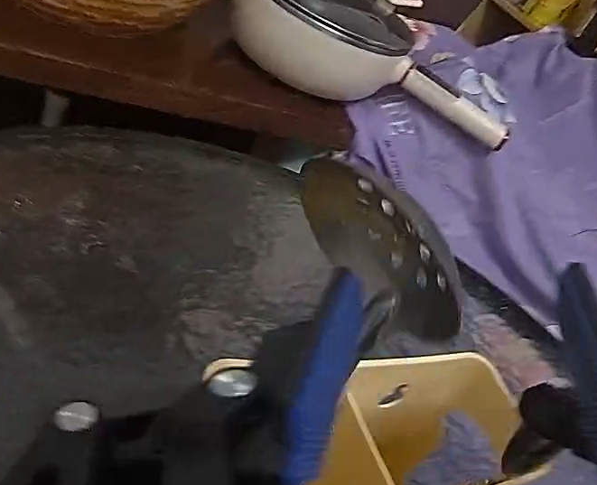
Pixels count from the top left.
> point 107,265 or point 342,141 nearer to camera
Between point 107,265 and point 342,141, the one more in the foreground is point 107,265.
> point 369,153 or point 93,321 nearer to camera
Between point 369,153 and point 93,321, the one more in the foreground is point 93,321.
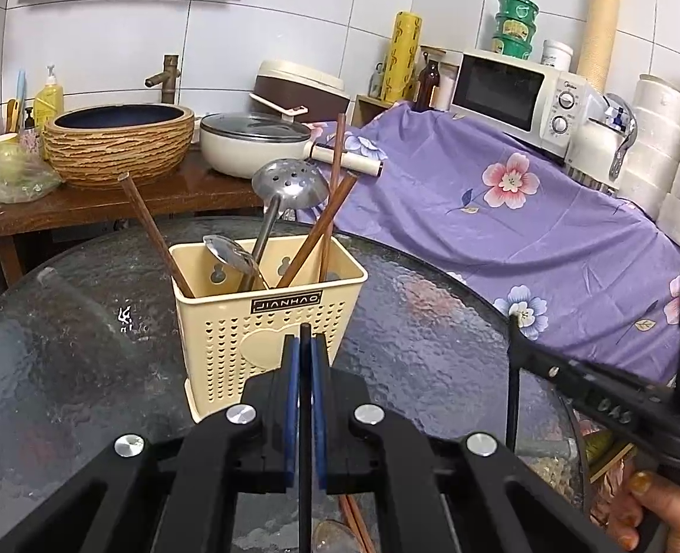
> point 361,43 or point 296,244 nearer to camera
Between point 361,43 and point 296,244, the one more in the foreground is point 296,244.
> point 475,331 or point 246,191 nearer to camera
Between point 475,331 and point 246,191, the one more in the foreground is point 475,331.
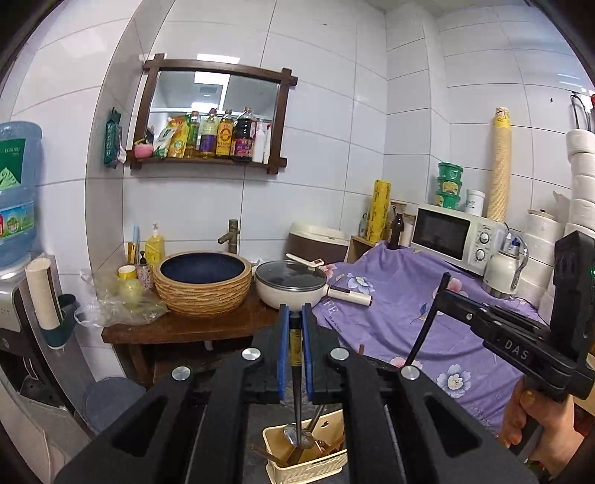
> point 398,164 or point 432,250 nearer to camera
Between point 398,164 and point 432,250, the one more in the foreground is point 432,250.
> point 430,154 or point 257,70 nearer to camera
Between point 430,154 and point 257,70, the one more in the foreground is point 257,70.
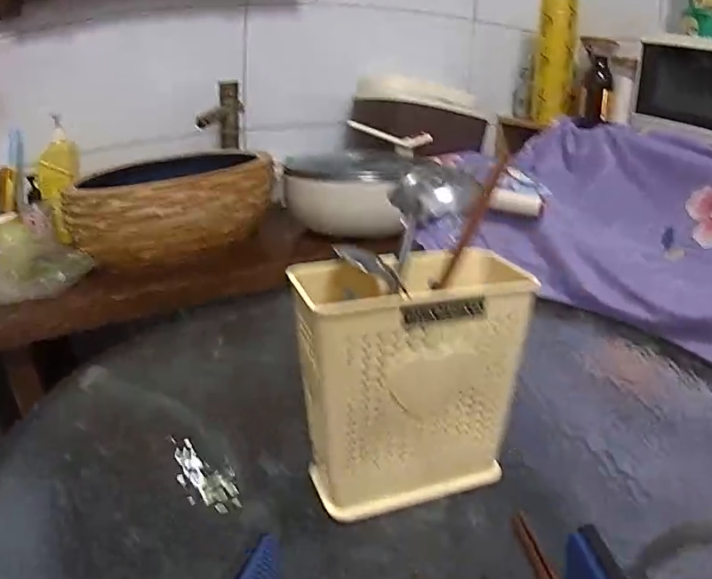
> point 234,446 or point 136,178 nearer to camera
Between point 234,446 and point 136,178, the one more in the foreground is point 234,446.
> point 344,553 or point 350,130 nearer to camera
Between point 344,553 and point 350,130, the one more in the foreground is point 344,553.
